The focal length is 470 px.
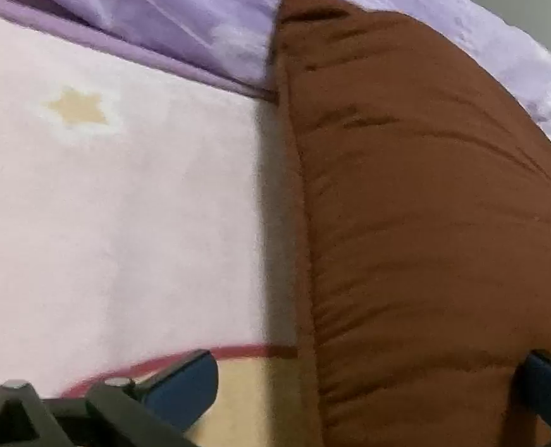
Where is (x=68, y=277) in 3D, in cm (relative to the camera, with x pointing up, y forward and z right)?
(-2.0, 17.2, -8.2)

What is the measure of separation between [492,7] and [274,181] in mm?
2201

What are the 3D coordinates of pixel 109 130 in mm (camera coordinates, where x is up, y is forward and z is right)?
(48, 231, -88)

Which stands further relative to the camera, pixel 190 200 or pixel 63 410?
pixel 190 200

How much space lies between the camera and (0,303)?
14.9cm

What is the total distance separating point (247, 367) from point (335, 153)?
0.10 m

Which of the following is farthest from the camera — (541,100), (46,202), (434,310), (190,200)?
(541,100)

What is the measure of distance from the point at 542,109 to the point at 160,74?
52.5cm

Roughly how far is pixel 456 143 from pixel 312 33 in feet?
0.47

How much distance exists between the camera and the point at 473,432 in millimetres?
119

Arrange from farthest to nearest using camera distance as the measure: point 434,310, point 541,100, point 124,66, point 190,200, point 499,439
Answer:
point 541,100
point 124,66
point 190,200
point 434,310
point 499,439

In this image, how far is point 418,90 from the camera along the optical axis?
0.738 feet

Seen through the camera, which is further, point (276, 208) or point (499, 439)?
point (276, 208)

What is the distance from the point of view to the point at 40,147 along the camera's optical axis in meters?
0.20

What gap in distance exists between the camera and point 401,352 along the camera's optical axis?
14.2 centimetres

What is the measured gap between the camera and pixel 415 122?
20.6 centimetres

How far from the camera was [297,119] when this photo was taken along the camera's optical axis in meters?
0.25

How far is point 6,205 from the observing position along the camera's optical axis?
0.17 meters

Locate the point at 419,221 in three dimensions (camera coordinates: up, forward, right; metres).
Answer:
(0.001, 0.173, 0.054)

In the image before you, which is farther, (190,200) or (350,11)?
(350,11)

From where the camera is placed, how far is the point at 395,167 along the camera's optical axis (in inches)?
7.62

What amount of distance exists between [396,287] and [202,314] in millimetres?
85

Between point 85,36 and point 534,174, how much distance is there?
0.27 metres
